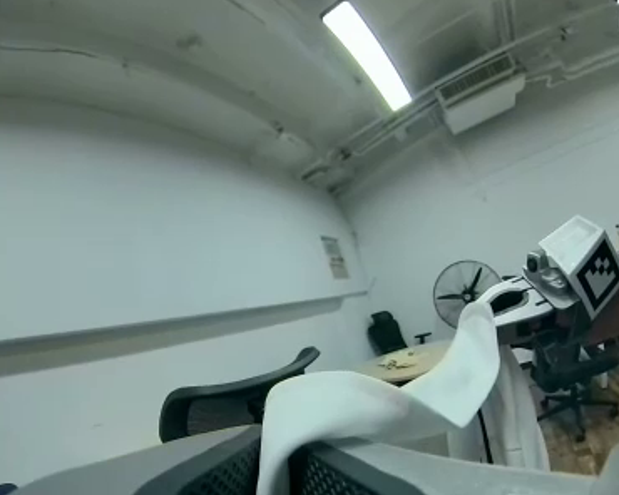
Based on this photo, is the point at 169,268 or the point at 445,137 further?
the point at 445,137

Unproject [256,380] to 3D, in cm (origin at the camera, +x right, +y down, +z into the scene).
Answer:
(-8.4, 21.8, 37.3)

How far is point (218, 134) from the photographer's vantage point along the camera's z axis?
2240 mm

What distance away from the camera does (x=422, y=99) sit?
2.671 meters

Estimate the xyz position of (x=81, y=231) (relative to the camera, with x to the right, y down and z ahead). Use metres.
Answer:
(-1.218, -0.144, 1.073)

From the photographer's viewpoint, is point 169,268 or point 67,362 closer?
point 67,362

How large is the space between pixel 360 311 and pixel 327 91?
2.578 m

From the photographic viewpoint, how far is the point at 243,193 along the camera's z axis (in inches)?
90.29

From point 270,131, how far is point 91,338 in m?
2.253

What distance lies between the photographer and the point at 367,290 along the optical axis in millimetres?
3493

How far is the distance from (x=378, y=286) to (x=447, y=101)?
7.835 ft

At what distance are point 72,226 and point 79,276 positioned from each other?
298 millimetres

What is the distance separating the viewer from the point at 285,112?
8.537 feet

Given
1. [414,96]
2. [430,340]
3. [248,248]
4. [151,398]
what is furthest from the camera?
[430,340]

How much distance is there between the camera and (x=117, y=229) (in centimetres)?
125.1

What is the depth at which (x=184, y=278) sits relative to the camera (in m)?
1.470

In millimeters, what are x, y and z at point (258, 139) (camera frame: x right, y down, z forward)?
(-485, -1093, 2489)

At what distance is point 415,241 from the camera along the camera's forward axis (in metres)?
3.281

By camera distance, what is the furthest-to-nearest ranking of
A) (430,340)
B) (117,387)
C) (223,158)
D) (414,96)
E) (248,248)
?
(430,340)
(414,96)
(223,158)
(248,248)
(117,387)

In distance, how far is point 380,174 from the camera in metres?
3.639

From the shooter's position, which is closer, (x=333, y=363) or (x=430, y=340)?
(x=333, y=363)

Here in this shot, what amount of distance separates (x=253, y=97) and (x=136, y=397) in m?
2.597

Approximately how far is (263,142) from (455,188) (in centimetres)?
234.8
